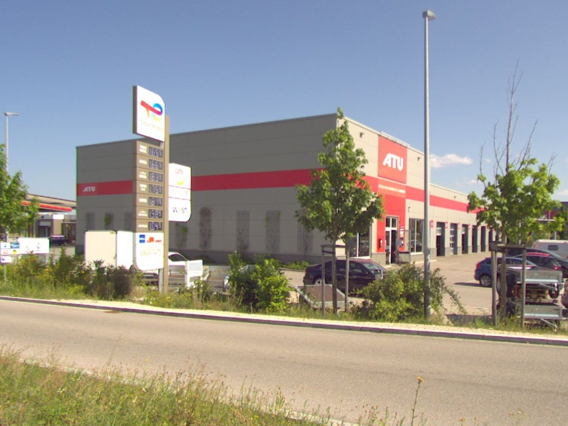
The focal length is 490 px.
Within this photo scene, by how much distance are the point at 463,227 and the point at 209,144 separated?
37.1 m

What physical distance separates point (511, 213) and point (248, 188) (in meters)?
22.7

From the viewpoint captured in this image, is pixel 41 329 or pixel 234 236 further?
pixel 234 236

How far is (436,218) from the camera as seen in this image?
47.8 m

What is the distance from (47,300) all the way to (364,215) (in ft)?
32.0

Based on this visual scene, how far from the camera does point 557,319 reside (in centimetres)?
1280

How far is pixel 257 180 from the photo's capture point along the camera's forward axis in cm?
3156

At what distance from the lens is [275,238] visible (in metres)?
30.6

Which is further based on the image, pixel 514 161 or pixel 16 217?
pixel 16 217

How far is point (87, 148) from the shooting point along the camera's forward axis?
4168 centimetres

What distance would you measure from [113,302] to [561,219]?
12.1 metres

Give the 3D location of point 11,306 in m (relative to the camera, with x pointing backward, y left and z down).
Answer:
(-13.92, 7.56, 2.54)

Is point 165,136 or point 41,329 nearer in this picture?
point 41,329

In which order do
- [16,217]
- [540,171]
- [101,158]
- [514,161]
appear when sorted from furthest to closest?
[101,158], [16,217], [514,161], [540,171]

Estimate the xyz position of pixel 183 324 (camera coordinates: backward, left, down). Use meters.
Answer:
(-10.14, 2.08, 2.26)

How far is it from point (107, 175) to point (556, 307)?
35254 millimetres

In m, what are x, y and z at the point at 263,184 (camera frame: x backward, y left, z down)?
(-31.26, 1.30, -1.75)

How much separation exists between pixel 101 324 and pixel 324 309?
18.2 feet

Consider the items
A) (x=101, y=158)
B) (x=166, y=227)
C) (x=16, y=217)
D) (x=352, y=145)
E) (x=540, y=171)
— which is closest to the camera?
(x=540, y=171)

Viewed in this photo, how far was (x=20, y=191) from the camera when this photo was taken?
70.0ft

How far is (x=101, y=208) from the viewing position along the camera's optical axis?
1593 inches

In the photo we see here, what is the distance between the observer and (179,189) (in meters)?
16.8

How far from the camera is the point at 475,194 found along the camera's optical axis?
10183 millimetres
